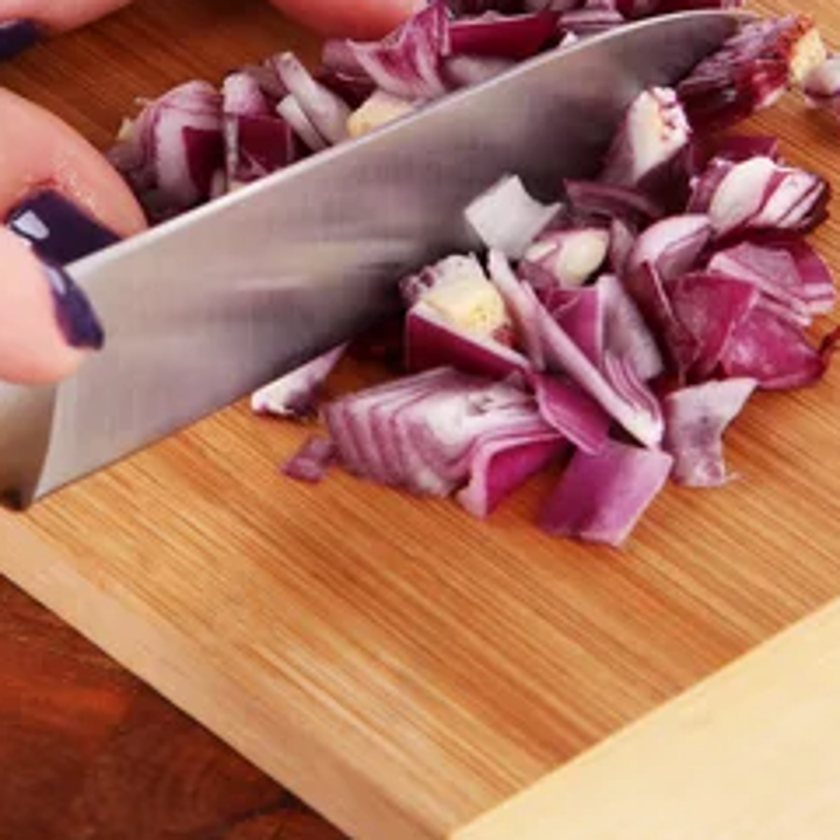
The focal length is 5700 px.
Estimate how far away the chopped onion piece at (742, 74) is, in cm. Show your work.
Opposite edges: (687, 116), (810, 25)
Physical size ≈ 2.3 cm
Size in pixels = √((810 - 687)² + (116 - 25)²) = 153 px
Depth = focal length × physical size / size in pixels = 5700 × 2.3 / 153 = 85.7 cm
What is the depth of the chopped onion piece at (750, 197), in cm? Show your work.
Opposite edges: (690, 201), (828, 193)
Physical size ≈ 2.0 cm
Size in pixels = √((828 - 690)² + (201 - 193)²) = 138 px
Depth = focal length × physical size / size in pixels = 5700 × 2.0 / 138 = 82.6 cm
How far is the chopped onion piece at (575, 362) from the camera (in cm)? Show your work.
Opposite edges: (491, 276), (663, 436)
Physical size ≈ 3.3 cm
Size in pixels = √((663 - 491)² + (436 - 276)²) = 235 px
Depth = focal length × physical size / size in pixels = 5700 × 3.3 / 235 = 80.0 cm
